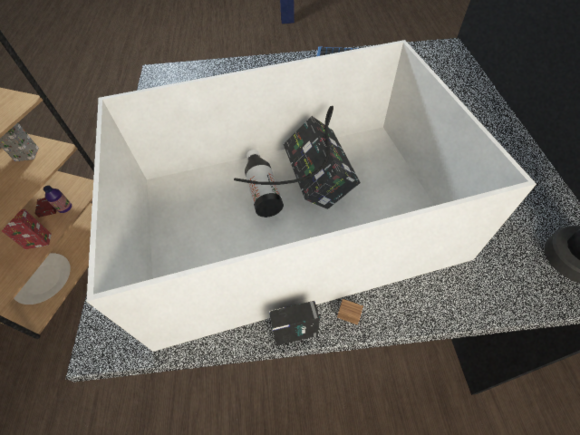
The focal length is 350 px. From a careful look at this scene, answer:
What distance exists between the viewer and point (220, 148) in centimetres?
79.2

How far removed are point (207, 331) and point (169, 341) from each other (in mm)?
62

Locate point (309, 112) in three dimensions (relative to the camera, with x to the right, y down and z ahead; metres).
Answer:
(0.043, -0.233, 0.781)

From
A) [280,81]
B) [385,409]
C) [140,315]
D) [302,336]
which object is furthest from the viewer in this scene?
[385,409]

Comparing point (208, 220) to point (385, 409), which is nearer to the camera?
point (208, 220)

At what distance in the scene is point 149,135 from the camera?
0.714 metres

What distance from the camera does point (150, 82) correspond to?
1.031 m

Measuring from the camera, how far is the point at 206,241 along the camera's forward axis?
704mm

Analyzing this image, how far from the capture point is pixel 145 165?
0.772 m

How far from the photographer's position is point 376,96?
0.797 meters

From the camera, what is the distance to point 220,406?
4.188 ft

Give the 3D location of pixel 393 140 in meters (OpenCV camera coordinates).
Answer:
(0.250, -0.187, 0.844)

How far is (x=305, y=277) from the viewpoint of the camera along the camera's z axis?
20.53 inches

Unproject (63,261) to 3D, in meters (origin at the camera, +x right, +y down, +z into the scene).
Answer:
(-1.042, 0.203, 1.617)

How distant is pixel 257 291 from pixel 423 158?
0.459 meters

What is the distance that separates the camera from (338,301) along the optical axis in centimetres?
62.7

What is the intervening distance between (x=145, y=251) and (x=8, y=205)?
0.939m

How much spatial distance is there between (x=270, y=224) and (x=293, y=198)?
0.271 ft

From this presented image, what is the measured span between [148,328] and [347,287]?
32.1 cm

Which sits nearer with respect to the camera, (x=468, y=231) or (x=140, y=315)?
(x=140, y=315)

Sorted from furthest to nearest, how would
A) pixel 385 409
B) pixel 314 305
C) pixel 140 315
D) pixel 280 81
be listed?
pixel 385 409 > pixel 280 81 > pixel 314 305 > pixel 140 315

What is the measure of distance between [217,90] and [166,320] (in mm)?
430
